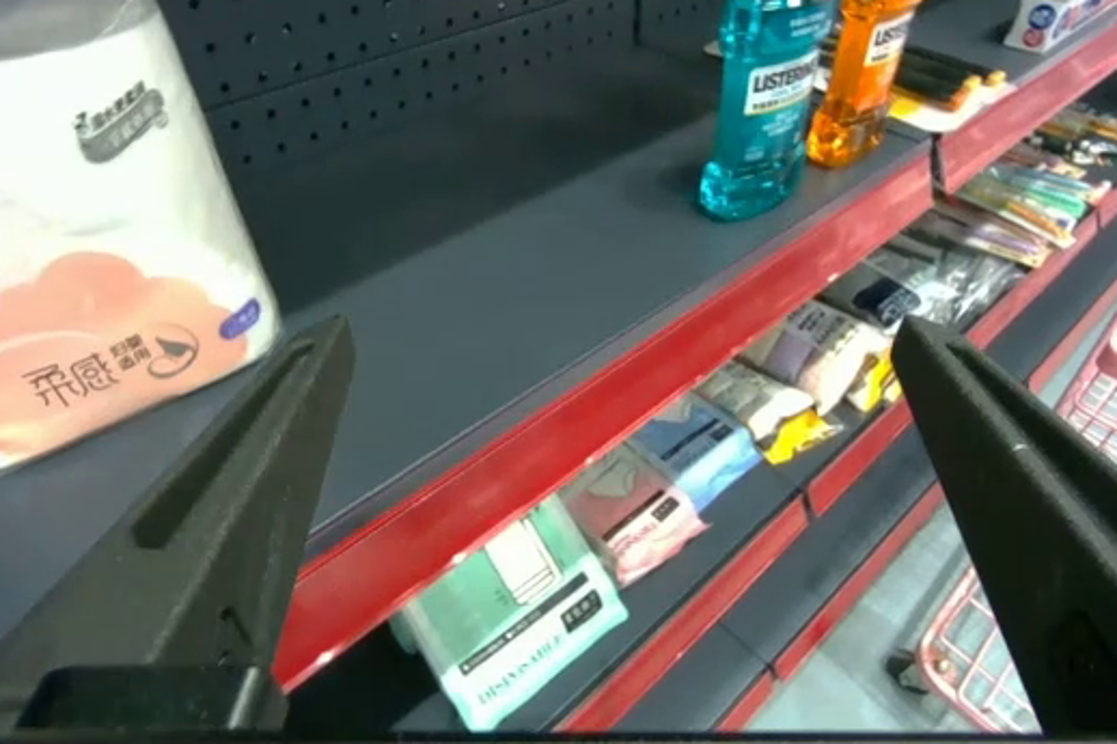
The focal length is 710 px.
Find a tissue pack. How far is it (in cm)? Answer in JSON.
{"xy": [520, 607], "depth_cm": 64.8}
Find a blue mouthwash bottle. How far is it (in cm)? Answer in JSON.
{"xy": [775, 29], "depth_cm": 36.7}
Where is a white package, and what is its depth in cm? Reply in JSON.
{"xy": [80, 300], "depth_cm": 29.4}
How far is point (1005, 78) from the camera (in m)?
0.599
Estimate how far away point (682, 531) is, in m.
0.750
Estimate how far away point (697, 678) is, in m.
1.059
